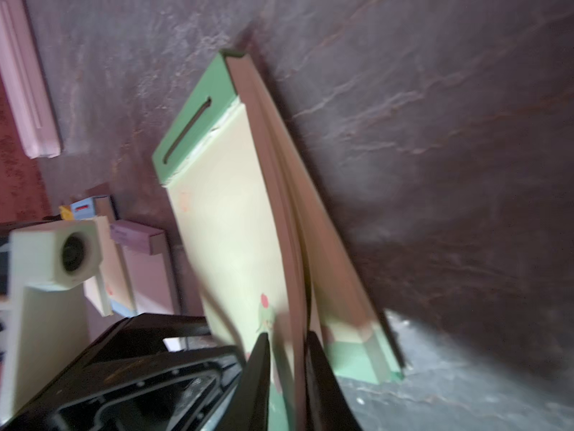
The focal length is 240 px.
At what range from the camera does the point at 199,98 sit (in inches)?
4.40

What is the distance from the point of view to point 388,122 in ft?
0.28

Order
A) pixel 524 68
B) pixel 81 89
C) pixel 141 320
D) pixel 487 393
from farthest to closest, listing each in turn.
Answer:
1. pixel 81 89
2. pixel 141 320
3. pixel 487 393
4. pixel 524 68

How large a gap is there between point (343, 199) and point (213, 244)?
73 millimetres

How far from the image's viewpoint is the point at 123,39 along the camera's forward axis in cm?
17.6

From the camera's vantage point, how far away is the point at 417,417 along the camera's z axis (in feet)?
0.34

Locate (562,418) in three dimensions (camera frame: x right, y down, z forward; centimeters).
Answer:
(8.4, 5.7, 7.6)

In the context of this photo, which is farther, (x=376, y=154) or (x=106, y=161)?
(x=106, y=161)

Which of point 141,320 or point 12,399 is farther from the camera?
point 141,320

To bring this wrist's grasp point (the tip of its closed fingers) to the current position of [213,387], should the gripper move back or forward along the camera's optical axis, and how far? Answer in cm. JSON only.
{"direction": "forward", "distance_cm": 2.9}

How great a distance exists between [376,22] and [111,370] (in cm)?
18.2

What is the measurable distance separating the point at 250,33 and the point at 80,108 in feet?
0.87

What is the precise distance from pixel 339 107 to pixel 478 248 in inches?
2.57

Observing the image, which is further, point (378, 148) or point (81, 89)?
point (81, 89)

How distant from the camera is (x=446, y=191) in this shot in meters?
0.08

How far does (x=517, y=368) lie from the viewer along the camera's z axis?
0.261 ft

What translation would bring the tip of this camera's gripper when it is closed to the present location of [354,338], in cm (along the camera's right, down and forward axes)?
(2.9, -0.2, 0.4)

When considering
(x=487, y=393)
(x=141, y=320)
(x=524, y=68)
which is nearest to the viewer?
(x=524, y=68)

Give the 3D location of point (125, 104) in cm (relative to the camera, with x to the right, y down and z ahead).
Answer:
(-13.5, -8.6, 19.8)

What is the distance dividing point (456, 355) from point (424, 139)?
7.3 centimetres

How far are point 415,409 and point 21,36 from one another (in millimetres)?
521

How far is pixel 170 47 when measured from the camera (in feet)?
0.48

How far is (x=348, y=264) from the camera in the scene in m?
0.10

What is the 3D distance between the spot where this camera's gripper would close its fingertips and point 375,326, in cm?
3.8

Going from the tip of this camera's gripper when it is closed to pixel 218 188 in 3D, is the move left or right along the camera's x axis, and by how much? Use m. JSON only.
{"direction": "left", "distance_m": 0.032}

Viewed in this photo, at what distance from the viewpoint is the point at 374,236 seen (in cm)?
9.7

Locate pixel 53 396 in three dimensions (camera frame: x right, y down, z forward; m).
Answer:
(-0.106, 0.077, 0.109)
